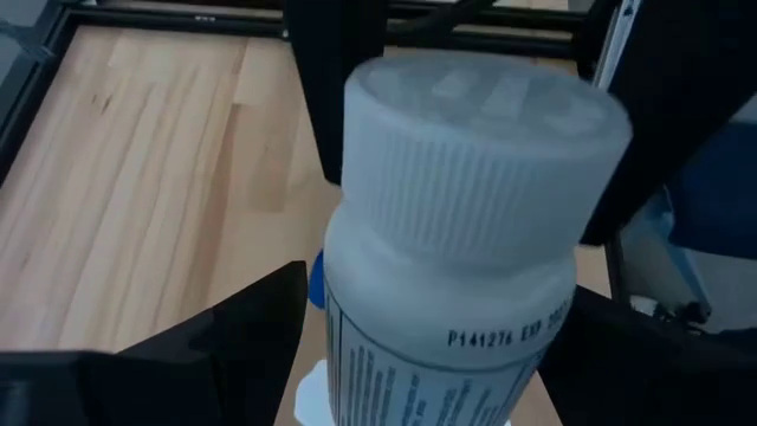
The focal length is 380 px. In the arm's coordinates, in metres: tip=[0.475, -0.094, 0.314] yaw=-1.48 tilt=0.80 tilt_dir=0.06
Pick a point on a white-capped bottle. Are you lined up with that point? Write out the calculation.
White-capped bottle: at (487, 137)
Spot straight below the gripper: (416, 283)
Gap right in the image ≈ 0.001 m
Gap up in the image ≈ -0.001 m
Image right, in the arm's axes = (cos(yaw), sin(yaw)) = (cos(-1.48), sin(-1.48)) = (0.091, -0.996)
Image up, in the arm's axes = (-sin(yaw), cos(yaw)) = (0.996, 0.091)
Move = gap right · image right + gap up · image up = 0.001 · (0.091, -0.996) + (-0.001) · (0.996, 0.091) = (-0.001, -0.001) m
Goal = tip + move = (0.475, -0.094) + (-0.001, -0.001) = (0.474, -0.095) m
Length of the move = √((-0.001)² + (-0.001)²) = 0.001 m
Lined up (within 0.02 m)? 0.001 < 0.02, so yes
